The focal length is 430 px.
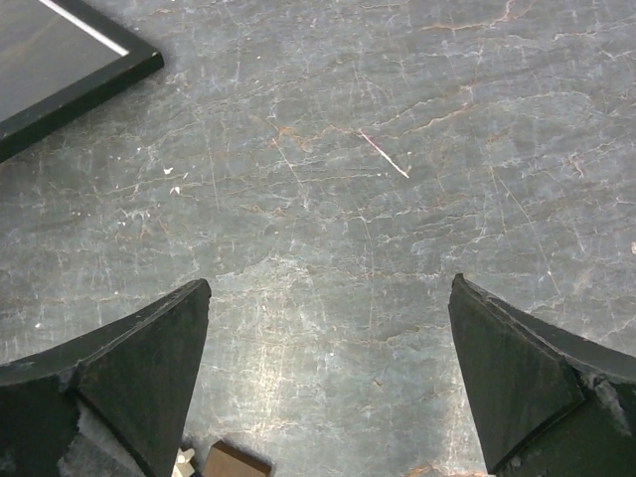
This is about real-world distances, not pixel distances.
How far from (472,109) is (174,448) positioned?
0.378m

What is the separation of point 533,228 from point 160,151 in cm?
38.4

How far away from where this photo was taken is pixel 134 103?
489mm

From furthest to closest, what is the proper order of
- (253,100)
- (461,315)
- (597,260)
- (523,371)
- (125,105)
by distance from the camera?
(125,105) > (253,100) > (597,260) > (461,315) > (523,371)

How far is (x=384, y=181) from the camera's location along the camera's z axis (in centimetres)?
40.8

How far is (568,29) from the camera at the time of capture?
38.3 centimetres

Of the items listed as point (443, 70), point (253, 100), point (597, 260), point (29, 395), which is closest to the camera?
point (29, 395)

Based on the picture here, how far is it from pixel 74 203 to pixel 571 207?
20.19 inches

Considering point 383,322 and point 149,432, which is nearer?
point 149,432

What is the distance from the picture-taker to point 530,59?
38.8 cm

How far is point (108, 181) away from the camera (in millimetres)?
484

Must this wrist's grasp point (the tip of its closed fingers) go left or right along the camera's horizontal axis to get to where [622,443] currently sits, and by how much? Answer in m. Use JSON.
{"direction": "right", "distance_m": 0.040}

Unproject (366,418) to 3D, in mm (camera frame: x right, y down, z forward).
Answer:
(44, 163, 386)

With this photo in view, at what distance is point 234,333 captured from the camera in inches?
16.80

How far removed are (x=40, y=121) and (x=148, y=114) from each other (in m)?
0.103

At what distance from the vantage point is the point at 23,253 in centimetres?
50.2

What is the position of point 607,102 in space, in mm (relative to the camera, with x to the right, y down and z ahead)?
(256, -120, 368)

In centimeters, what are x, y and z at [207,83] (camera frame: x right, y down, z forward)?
(-11.9, -16.7, 46.9)

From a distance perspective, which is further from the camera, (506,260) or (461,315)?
(506,260)

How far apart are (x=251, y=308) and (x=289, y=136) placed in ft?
0.579

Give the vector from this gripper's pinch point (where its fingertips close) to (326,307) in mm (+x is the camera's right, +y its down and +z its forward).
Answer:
(5, 48, 258)

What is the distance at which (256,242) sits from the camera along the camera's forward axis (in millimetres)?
432

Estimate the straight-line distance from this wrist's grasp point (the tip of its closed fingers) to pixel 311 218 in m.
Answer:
0.275

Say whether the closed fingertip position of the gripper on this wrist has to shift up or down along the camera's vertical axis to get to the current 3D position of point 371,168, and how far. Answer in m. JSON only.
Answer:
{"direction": "up", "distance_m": 0.085}

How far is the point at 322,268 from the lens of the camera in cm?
41.3

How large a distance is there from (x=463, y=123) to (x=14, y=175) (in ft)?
1.679

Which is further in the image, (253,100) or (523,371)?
(253,100)
